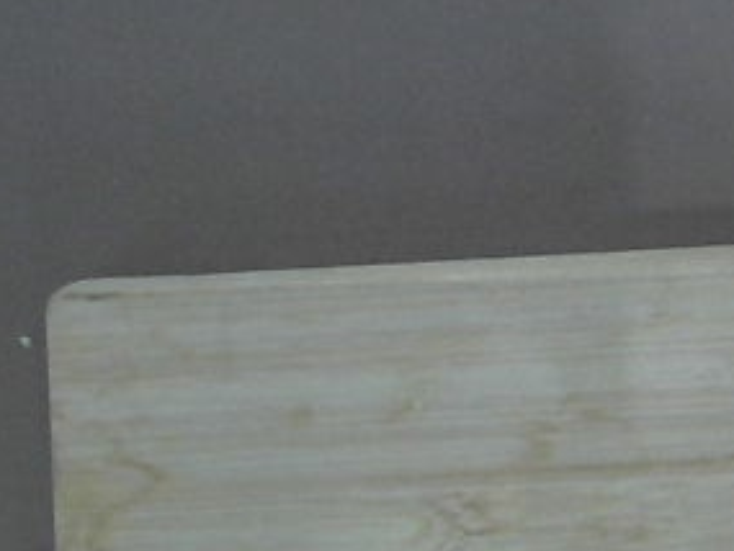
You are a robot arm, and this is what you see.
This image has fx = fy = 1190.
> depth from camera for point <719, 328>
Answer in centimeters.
22.8 centimeters
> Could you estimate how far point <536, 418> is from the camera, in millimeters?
229 millimeters
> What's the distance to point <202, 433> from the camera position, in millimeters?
229 millimeters
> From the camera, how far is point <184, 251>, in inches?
9.4 inches
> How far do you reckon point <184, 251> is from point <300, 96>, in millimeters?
38 millimeters
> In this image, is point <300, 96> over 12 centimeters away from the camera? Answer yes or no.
Yes
